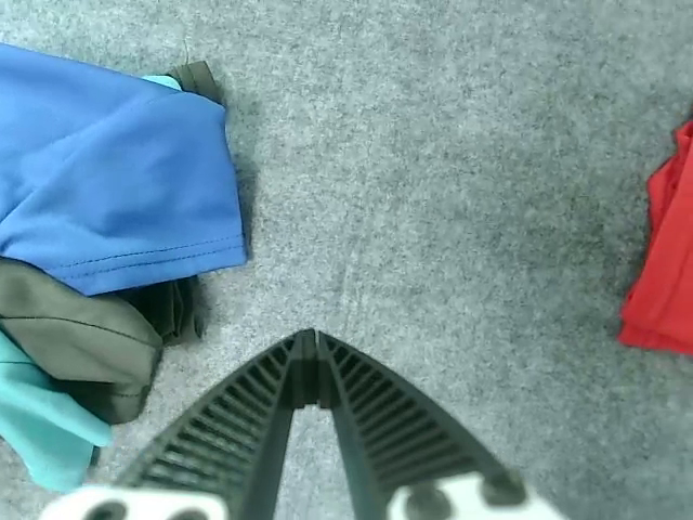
How much more distant from the viewpoint is pixel column 40, row 501 than pixel column 99, row 120? (in inches) Tell me briefly. About 1.9 inches.
Find the real distance, not the image one, between pixel column 590, row 481 and pixel column 159, row 205. (in inches) Tell me briefly. Around 10.7 inches, point to point.
What distance separates pixel column 42, row 494 from the camera? (in inches) Answer in a sentence. That's 11.2 inches.
Camera-to-pixel column 159, row 205 range? (in inches) Tell me briefly. Around 9.9 inches.
Estimate depth: pixel column 590, row 481. (in inches) Tell me briefly. Roughly 10.4 inches.
